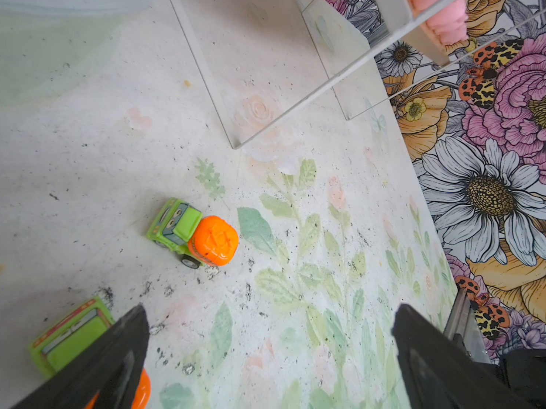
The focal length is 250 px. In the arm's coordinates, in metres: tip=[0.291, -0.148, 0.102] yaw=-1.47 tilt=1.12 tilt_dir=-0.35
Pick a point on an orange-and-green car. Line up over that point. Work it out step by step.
Orange-and-green car: pixel (192, 235)
Where the gripper would land: (170, 321)
Gap right in the image ≈ -0.008 m (measured in the arm's xy plane; from this camera angle, the point appears right of the landing spot)
Gap up in the image ≈ 0.044 m
Image right, in the arm's axes = (cos(yaw), sin(yaw)) = (cos(-1.47), sin(-1.47)) = (0.101, -0.995)
Image up, in the arm's axes = (-sin(yaw), cos(yaw)) = (0.995, 0.101)
Move = gap right × image right + gap up × image up = -0.008 × (0.101, -0.995) + 0.044 × (0.995, 0.101) = (0.043, 0.012) m
New position = tip + move = (0.291, -0.148) + (0.043, 0.012) = (0.334, -0.136) m
Distance to move = √(0.043² + 0.012²) = 0.045 m
Lined up to begin with (within 0.02 m)? 0.045 ≥ 0.02, so no
